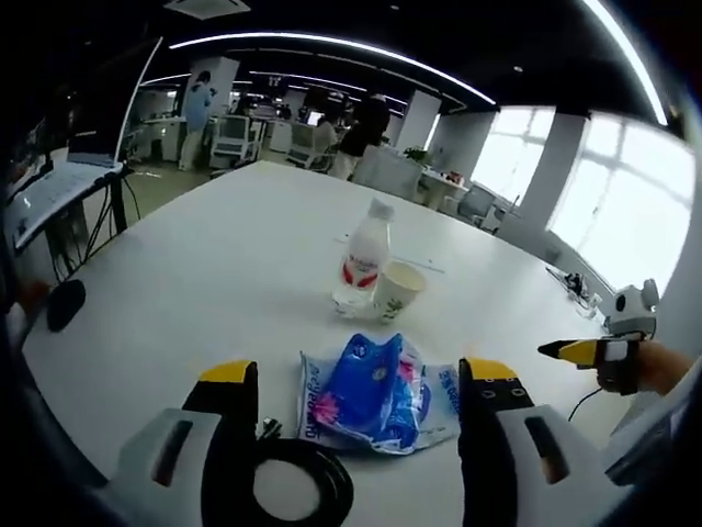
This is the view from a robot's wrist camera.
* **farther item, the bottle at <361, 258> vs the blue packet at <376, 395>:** the bottle
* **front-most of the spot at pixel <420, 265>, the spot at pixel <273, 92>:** the spot at pixel <420, 265>
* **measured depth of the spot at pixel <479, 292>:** 53 cm
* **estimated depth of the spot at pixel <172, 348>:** 19 cm
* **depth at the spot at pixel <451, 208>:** 303 cm
